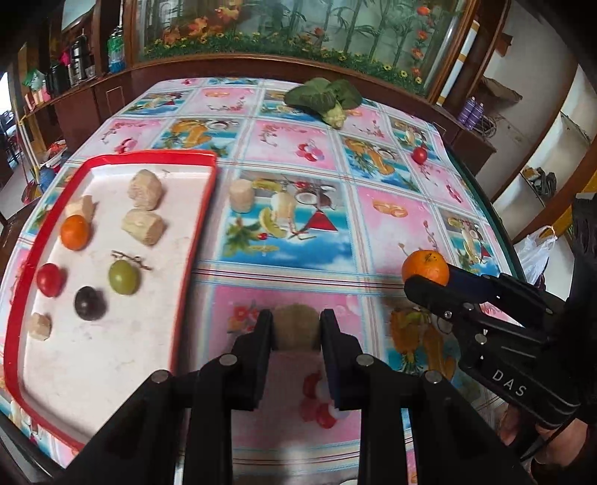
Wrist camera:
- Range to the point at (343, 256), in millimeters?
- 211 mm
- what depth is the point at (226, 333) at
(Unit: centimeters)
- 15.5 cm
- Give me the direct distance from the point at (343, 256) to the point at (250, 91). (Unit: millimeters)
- 408 mm
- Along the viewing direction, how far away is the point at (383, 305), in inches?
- 7.5 in
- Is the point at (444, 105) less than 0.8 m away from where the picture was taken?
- nope
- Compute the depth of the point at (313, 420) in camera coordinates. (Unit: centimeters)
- 13.1 cm
